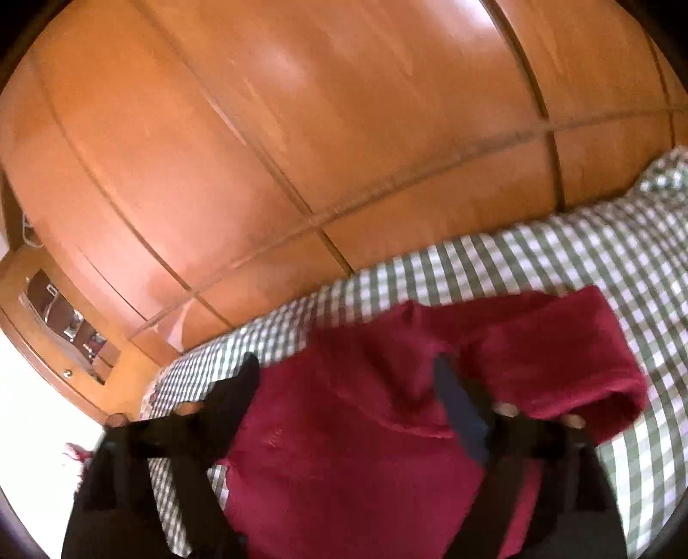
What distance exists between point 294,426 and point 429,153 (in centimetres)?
40.4

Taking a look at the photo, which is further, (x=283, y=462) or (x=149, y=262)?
(x=149, y=262)

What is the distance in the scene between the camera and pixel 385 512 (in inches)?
6.71

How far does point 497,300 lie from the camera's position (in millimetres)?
253

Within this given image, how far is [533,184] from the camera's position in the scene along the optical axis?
30.5cm

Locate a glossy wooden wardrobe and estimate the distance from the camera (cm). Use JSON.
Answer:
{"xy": [301, 129], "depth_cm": 31.3}

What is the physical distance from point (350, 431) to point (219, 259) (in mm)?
419

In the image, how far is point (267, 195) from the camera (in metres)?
0.39

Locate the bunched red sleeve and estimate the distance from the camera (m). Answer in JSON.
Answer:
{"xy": [508, 353], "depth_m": 0.201}

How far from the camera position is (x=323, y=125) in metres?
0.31

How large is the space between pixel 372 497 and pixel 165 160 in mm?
576

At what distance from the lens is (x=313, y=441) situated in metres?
0.27

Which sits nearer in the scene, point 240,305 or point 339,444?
point 339,444

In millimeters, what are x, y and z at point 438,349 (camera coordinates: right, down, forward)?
(98, 61, 252)

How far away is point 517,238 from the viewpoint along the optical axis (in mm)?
279

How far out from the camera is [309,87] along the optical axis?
0.880 feet

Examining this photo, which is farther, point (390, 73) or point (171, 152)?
point (171, 152)

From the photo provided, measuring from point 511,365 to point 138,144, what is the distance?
649 mm

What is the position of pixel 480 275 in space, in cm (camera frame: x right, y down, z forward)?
(17.3, -1.7, 29.9)
